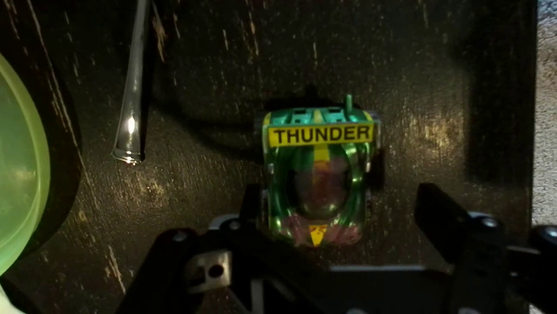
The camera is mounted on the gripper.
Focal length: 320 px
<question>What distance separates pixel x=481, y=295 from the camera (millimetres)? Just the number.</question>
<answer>74</answer>
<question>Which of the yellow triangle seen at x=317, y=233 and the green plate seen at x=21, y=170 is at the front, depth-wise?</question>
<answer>yellow triangle</answer>
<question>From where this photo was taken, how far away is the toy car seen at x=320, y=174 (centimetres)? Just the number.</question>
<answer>14.6</answer>
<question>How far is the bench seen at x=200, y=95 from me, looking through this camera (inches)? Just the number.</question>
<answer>7.2</answer>
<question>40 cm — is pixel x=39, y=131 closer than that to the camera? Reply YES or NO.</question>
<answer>YES</answer>
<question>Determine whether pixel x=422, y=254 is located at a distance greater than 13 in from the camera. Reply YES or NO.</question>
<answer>NO</answer>
